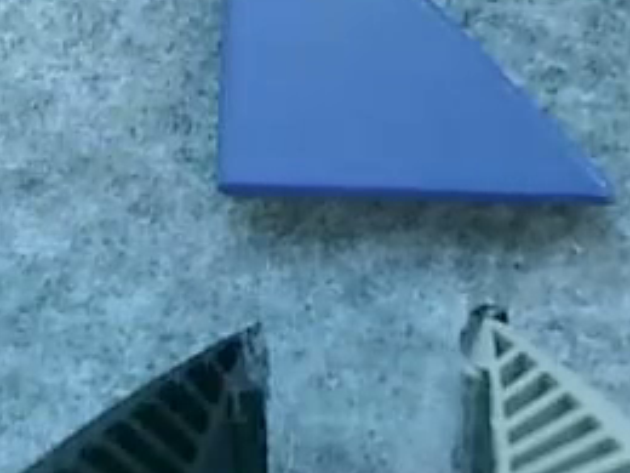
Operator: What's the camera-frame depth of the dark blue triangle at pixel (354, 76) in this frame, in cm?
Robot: 12.6 centimeters
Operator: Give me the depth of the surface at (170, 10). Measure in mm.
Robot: 140 millimeters
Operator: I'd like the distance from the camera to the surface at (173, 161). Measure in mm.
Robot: 139 millimeters
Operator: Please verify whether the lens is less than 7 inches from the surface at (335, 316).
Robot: yep
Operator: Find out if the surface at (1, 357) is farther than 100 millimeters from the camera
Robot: yep
